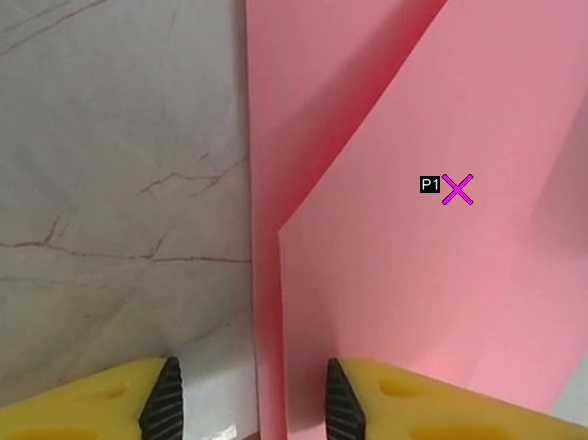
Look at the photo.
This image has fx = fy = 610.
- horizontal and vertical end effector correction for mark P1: Right: 4 cm, then up: 2 cm
